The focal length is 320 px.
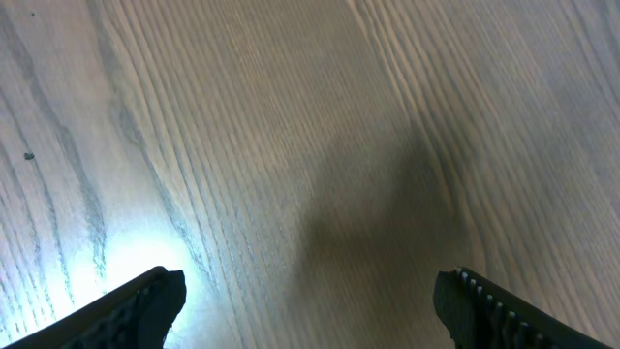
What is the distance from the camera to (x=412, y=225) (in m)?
0.242

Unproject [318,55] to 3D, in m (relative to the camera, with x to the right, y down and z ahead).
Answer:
(0.005, -0.097, 0.254)

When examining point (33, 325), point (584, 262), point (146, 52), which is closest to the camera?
point (33, 325)

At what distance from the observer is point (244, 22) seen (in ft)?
0.819

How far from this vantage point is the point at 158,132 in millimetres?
226

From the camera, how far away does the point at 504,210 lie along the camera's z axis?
0.838 feet

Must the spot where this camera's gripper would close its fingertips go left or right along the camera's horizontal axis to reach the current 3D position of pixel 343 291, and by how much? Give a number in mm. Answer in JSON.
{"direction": "right", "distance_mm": 23}

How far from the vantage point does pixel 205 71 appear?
23.8cm

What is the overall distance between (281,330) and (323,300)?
0.115 ft

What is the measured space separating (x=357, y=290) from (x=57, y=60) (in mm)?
273

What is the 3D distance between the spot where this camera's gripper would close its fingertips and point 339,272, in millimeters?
140

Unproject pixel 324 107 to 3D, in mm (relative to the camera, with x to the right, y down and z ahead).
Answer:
(9, -53, 248)

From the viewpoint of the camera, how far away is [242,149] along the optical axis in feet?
0.764

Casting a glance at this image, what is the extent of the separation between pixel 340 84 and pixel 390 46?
59 mm

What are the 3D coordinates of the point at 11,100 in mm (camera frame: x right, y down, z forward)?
(-208, -52, 215)

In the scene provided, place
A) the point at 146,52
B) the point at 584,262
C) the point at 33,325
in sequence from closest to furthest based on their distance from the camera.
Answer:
the point at 33,325
the point at 146,52
the point at 584,262

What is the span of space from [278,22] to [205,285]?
208 millimetres

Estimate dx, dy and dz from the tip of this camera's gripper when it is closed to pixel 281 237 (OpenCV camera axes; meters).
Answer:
(-0.021, 0.011, 0.131)

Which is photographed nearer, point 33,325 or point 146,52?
point 33,325

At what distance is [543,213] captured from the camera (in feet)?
0.854

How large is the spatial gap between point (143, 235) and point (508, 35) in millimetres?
347

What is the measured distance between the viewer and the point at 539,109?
277mm

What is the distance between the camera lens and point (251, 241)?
0.732ft

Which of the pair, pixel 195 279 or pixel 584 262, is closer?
pixel 195 279

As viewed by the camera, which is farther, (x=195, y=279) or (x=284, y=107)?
(x=284, y=107)

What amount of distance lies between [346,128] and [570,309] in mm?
231

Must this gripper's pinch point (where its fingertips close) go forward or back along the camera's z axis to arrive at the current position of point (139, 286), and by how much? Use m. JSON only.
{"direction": "back", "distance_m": 0.017}
